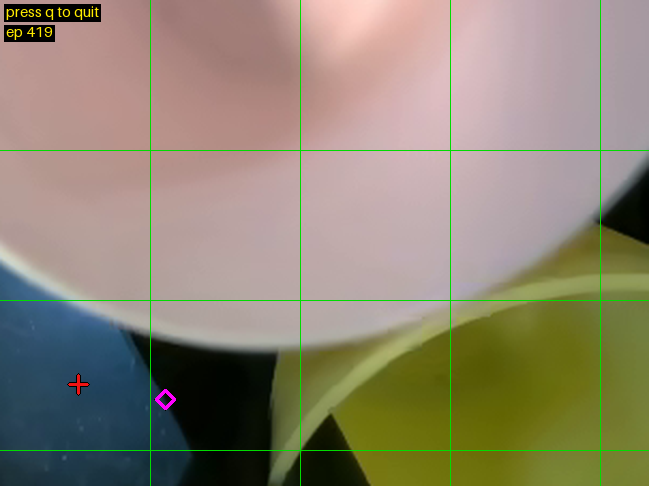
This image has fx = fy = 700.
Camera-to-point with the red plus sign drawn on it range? 16.6 cm
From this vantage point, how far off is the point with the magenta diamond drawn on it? 16.9 cm
